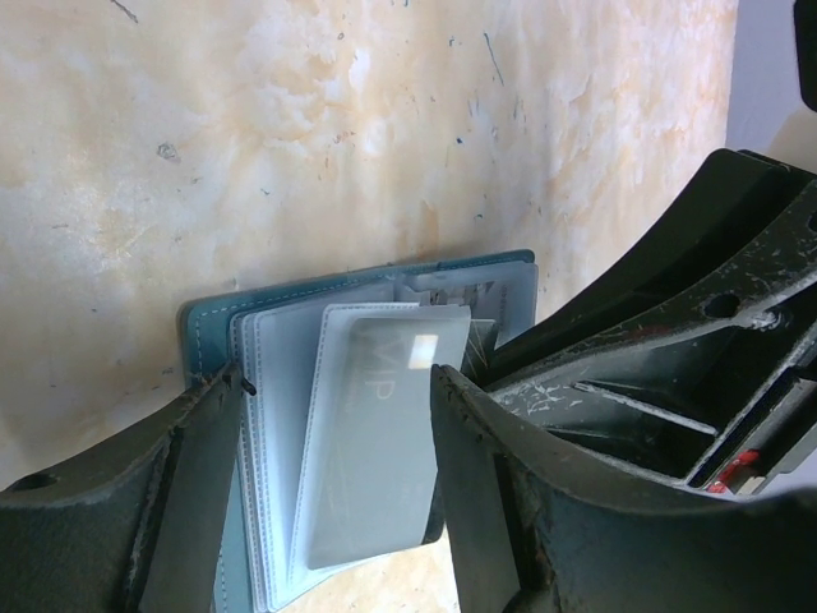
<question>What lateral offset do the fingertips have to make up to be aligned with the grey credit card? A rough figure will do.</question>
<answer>right by 14 millimetres</answer>
